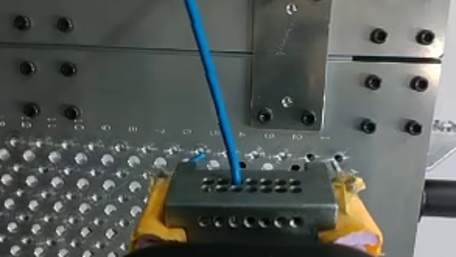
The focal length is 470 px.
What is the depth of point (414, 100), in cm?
33.8
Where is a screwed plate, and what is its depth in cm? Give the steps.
Pixel: (291, 50)
Edges: (251, 51), (327, 53)
Span in the image = sqrt((327 - 251)^2 + (53 - 51)^2) = 76 px
Real span ≈ 5.4 cm
Depth = focal length * real span / span in the image = 470 * 5.4 / 76 = 33.4 cm
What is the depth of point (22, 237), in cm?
38.2
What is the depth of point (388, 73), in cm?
33.5
